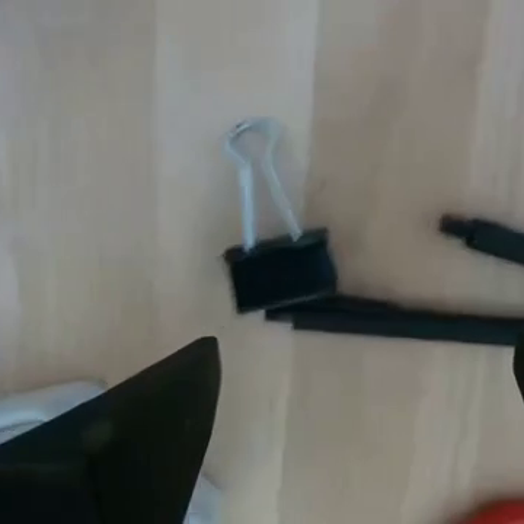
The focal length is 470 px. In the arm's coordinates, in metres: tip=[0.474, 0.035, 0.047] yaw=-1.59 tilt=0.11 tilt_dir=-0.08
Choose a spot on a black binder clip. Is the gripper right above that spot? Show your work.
Black binder clip: at (283, 271)
Going straight down, the gripper lands at: (352, 292)
Offset right in the picture: about -0.021 m
Offset up in the picture: about 0.009 m
Picture right, in the arm's axes = (cos(yaw), sin(yaw)) = (cos(-1.59), sin(-1.59)) = (-0.019, -1.000)
Picture up, in the arm's axes = (-sin(yaw), cos(yaw)) = (1.000, -0.019)
Move = offset right * picture right + offset up * picture up = -0.021 * (-0.019, -1.000) + 0.009 * (1.000, -0.019) = (0.009, 0.021) m
Target = tip + move = (0.474, 0.035) + (0.009, 0.021) = (0.483, 0.056) m
Length of the move = sqrt(0.009^2 + 0.021^2) = 0.023 m
Lined up (within 0.02 m)? 0.023 >= 0.02, so no
